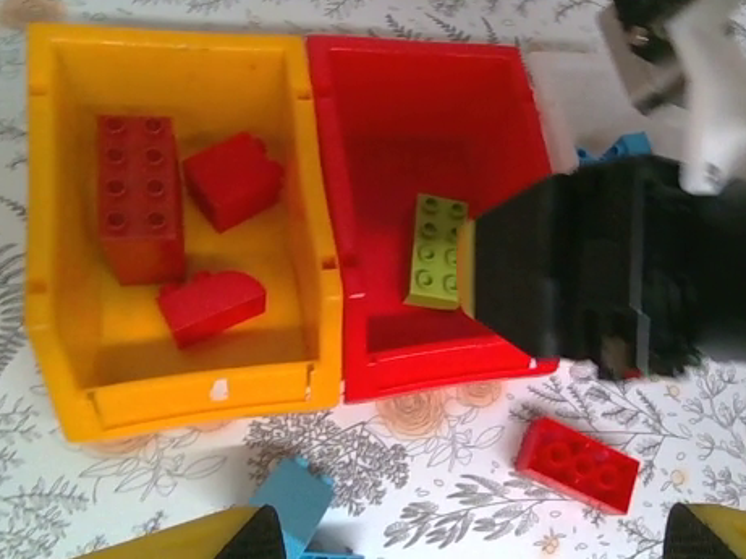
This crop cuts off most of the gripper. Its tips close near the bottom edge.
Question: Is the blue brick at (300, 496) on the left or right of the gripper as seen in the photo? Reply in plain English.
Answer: To grasp the blue brick at (300, 496), the jaws have to slide left.

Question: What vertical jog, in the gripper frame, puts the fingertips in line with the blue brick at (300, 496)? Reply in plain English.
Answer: The TCP, moving up or down in the gripper's frame to center on the blue brick at (300, 496), needs to go 13.5 cm down.

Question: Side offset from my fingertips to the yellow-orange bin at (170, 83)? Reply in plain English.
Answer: Compared with the fingertips, the yellow-orange bin at (170, 83) sits off to the side by 14.6 cm left.

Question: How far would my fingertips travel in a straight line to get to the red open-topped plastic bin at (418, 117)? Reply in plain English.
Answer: Measured from the fingertips, the red open-topped plastic bin at (418, 117) is 32.7 cm away.

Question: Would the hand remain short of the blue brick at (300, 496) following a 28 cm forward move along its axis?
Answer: no

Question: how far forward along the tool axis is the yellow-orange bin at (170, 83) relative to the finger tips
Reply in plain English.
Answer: In the pointing direction, the distance still to close between the jaws and the yellow-orange bin at (170, 83) is 25.5 cm.

